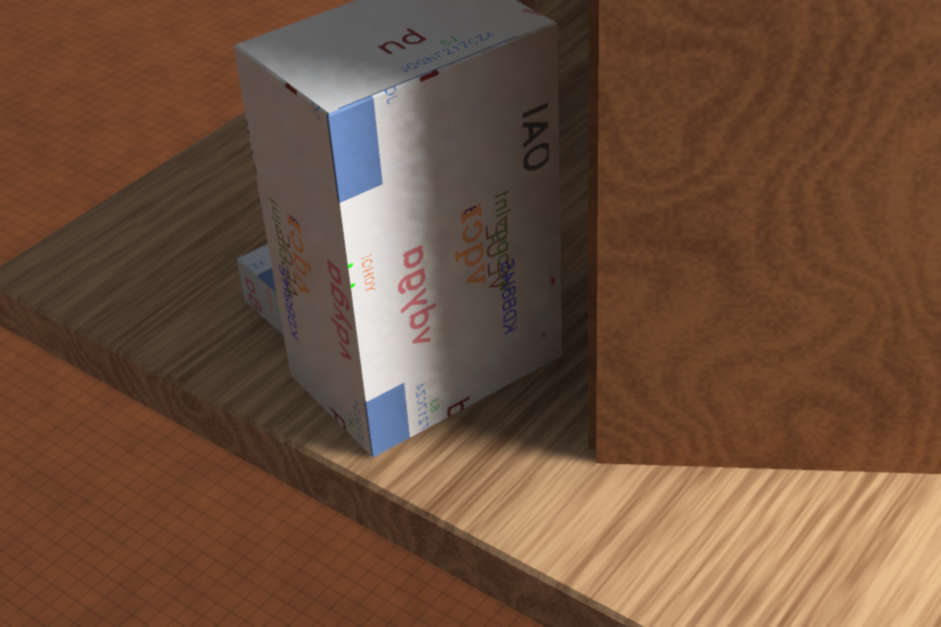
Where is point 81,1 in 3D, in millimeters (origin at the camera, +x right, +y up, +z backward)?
(-814, 654, -2982)

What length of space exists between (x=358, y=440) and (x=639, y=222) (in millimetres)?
160

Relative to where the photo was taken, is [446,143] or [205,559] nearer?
[446,143]

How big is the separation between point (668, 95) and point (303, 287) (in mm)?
175

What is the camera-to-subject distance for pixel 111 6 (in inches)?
116.42

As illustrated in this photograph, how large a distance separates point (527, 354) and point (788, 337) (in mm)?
125

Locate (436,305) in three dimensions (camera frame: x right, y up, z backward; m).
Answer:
(-0.013, 0.003, -0.553)

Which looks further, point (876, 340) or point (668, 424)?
point (668, 424)

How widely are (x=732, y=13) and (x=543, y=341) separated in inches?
7.97

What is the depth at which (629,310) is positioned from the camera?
1.693ft

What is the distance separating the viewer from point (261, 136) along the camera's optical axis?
1.741ft

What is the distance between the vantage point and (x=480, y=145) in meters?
0.524

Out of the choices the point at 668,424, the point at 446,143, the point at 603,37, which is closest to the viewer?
the point at 603,37

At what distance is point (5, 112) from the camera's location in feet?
8.658

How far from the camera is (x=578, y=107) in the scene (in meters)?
0.780

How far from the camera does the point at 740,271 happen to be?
50.0 cm

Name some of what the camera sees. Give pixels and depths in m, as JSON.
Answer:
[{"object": "box", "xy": [410, 203], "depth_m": 0.517}]

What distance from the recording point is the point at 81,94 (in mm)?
2676
